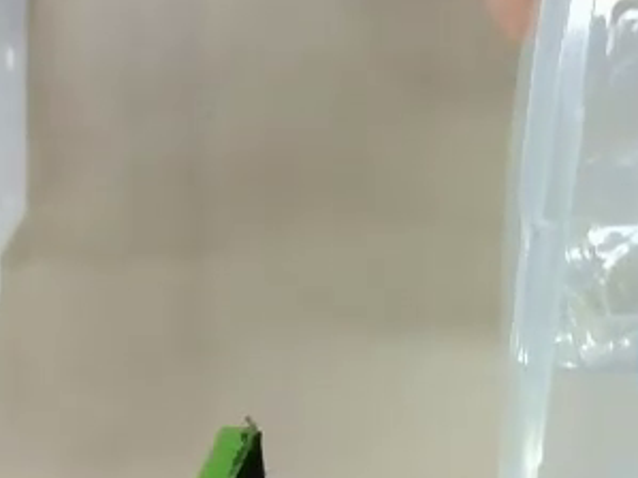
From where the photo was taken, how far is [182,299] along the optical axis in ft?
1.243

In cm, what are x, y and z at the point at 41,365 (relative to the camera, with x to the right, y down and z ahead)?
(-14.9, 6.6, 39.3)

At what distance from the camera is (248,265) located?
0.373 metres

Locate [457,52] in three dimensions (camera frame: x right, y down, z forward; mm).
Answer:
(61, -85, 338)

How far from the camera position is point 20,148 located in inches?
13.81

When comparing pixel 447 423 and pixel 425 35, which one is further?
pixel 447 423

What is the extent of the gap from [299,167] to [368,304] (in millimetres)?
76

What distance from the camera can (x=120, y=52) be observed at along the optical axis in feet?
1.115

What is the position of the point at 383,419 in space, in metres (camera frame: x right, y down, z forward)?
(0.033, 0.095, 0.401)

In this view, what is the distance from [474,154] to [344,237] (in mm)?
73

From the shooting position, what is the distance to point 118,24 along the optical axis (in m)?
0.336

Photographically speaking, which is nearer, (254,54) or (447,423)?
(254,54)

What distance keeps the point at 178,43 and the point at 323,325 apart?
0.153 metres

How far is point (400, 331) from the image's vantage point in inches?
15.12

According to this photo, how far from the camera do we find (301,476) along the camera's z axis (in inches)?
16.27

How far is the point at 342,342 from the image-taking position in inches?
15.19

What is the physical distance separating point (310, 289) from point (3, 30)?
0.621ft

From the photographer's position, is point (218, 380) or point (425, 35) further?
point (218, 380)

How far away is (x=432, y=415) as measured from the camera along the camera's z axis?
0.399 m

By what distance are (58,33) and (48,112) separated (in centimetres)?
3.7

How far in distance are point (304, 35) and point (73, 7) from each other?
0.107 metres
